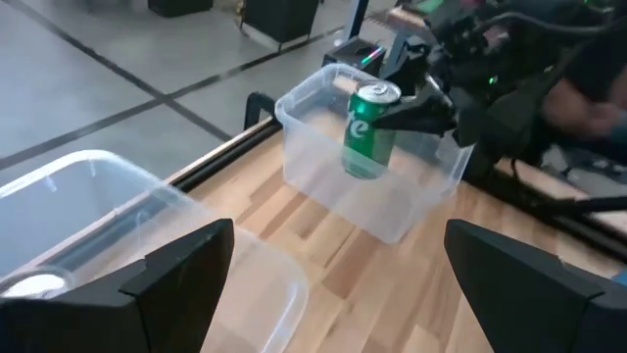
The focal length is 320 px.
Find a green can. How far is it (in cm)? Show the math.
Location: (369, 131)
Edges: (363, 176), (377, 81)
Span in the image = sqrt((377 - 363)^2 + (176 - 81)^2) = 96 px
Physical span ≈ 12.0 cm
Distance from the camera = focal length * physical span / span in the image = 320 * 12.0 / 96 = 40.0 cm
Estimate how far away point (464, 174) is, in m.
0.64
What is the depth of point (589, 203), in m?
0.56
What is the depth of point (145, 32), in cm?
269.0
